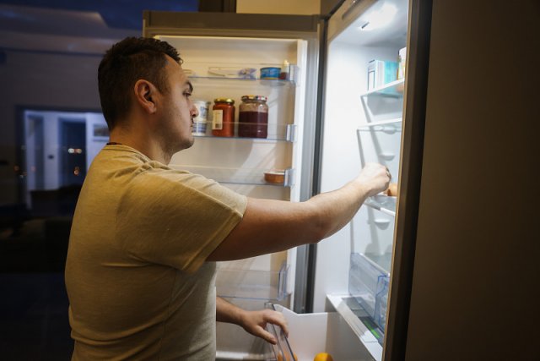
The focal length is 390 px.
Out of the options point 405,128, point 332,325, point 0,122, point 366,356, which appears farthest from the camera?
point 0,122

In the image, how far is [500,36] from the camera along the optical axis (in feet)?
2.07

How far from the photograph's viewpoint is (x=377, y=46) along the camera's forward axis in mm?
1579

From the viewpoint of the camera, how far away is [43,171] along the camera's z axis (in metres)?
2.66

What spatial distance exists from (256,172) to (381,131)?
1.80ft

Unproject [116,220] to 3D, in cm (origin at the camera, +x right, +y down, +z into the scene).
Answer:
(-33, 9, 84)

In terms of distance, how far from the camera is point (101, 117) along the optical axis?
262cm

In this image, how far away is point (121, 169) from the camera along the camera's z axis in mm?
871

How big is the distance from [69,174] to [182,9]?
4.57ft

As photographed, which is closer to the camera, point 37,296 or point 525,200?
point 525,200

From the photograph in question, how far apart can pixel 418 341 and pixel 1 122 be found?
2708mm

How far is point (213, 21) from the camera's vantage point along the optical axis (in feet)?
5.15

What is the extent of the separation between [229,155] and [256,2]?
28.8 inches

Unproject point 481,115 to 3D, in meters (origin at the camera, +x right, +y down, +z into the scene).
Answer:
(0.37, -0.11, 0.68)

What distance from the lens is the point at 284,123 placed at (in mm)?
1652

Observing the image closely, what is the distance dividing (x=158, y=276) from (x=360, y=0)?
99 centimetres

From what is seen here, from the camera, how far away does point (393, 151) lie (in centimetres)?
156

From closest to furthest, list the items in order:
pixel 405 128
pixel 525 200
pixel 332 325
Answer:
pixel 525 200 → pixel 405 128 → pixel 332 325

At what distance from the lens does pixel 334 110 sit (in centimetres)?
160

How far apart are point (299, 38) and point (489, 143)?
3.47 feet

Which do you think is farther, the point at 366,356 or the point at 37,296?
the point at 37,296

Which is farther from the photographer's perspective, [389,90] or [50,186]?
[50,186]

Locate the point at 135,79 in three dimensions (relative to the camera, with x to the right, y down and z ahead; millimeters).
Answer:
(-341, -257, 990)
